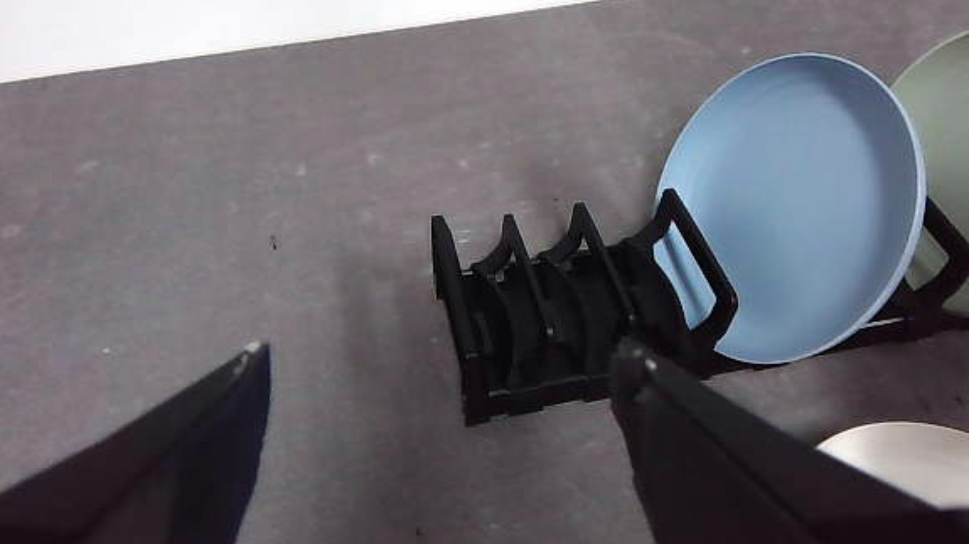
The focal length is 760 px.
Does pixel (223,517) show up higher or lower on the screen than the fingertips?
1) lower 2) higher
1
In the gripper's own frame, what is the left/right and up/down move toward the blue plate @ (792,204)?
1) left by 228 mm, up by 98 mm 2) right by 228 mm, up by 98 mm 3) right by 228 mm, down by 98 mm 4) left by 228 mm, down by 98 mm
3
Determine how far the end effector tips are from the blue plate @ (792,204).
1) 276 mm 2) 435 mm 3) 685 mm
2
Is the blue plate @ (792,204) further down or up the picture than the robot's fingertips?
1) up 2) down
1
